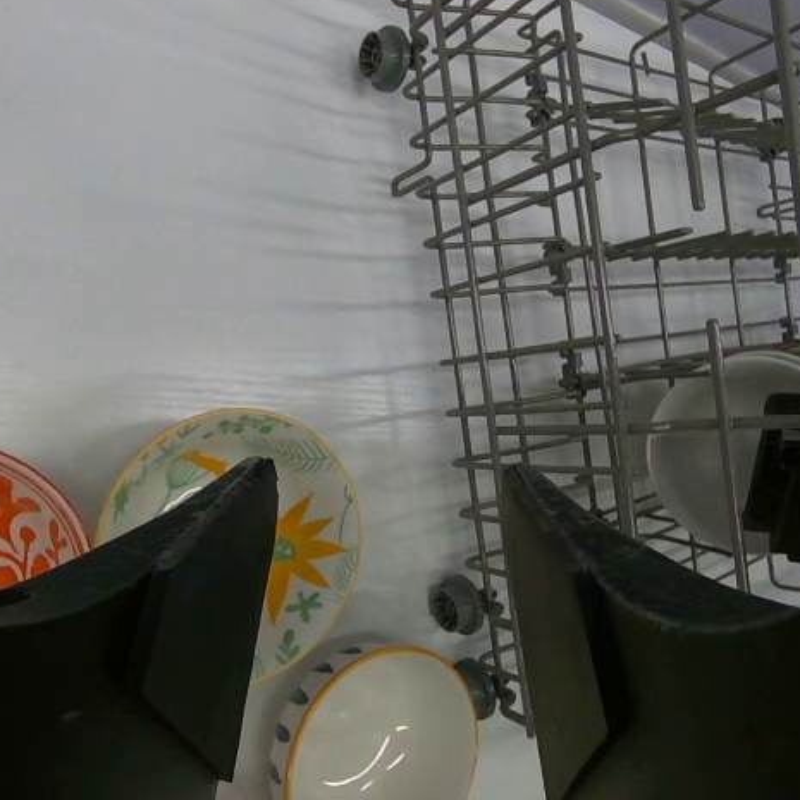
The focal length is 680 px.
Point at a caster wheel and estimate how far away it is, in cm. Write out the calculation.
Pixel: (484, 689)
Endpoints: (467, 657), (491, 714)
Apparent size = sqrt((491 - 467)**2 + (714 - 657)**2) = 62 px
Real size ~ 3.5 cm
Distance = focal length * real size / apparent size = 680 * 3.5 / 62 = 38.4 cm
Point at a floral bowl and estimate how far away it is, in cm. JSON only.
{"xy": [381, 723], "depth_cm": 35.8}
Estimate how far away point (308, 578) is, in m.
0.329
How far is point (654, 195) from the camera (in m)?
0.571
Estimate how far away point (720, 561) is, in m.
0.555
